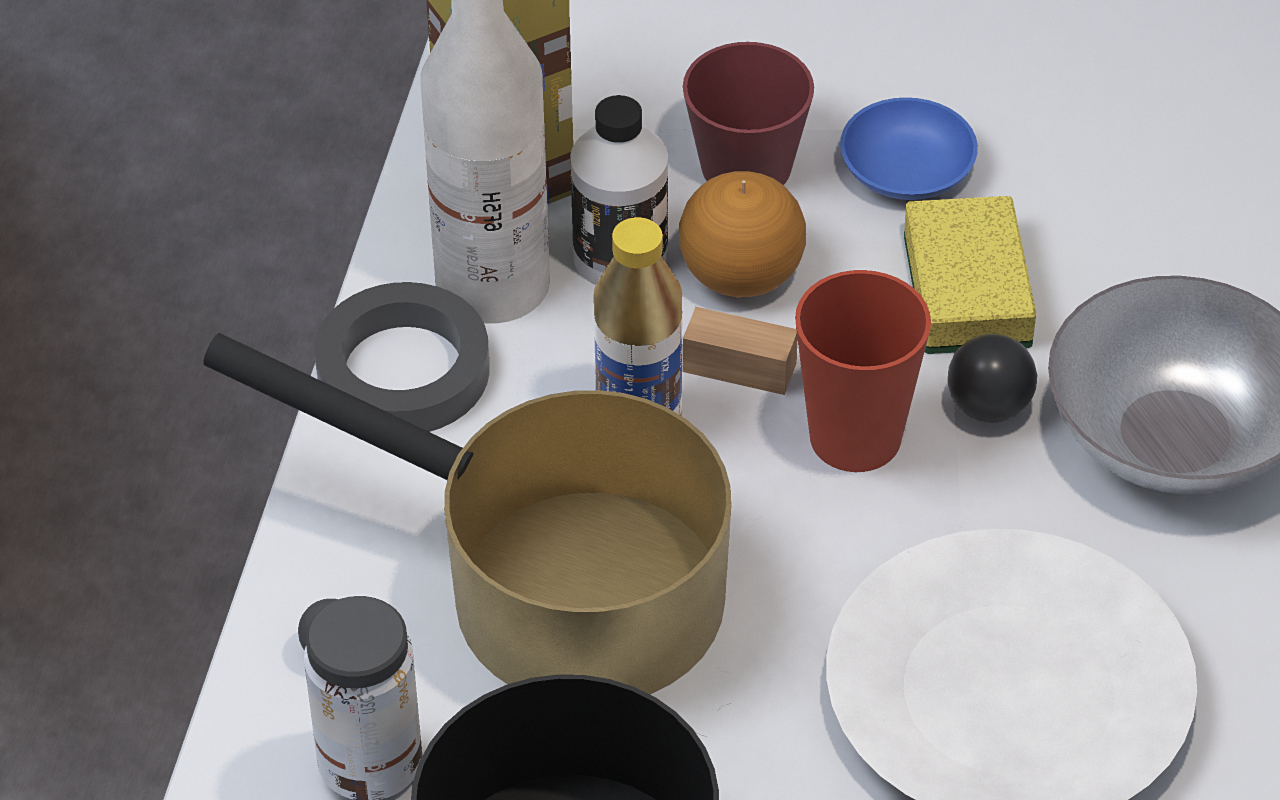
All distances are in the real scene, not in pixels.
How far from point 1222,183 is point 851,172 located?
25.4cm

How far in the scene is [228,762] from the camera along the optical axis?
2.024 m

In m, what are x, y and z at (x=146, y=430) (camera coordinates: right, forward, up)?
(-0.471, 3.281, -0.029)

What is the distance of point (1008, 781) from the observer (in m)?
2.005

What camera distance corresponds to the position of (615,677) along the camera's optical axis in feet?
6.659

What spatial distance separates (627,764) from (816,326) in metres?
0.319

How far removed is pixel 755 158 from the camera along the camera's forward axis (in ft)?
7.501

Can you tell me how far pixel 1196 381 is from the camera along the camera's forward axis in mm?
2208

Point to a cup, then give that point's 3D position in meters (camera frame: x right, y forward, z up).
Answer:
(748, 108), at (0.074, 2.349, 0.199)

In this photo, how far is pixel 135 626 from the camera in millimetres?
3127

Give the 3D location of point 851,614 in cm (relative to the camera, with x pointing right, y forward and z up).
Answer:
(12.7, 206.9, -12.9)

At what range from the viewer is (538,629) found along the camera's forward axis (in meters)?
1.998

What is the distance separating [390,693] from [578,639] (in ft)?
0.415

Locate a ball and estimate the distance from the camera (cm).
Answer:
[992, 378], 215.3 cm

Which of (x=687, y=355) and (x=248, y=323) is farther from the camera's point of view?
(x=248, y=323)

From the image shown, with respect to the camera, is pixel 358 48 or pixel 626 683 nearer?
pixel 626 683

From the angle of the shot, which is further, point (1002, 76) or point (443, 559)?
point (1002, 76)

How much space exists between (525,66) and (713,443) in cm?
26.9

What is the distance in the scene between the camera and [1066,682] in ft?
6.739
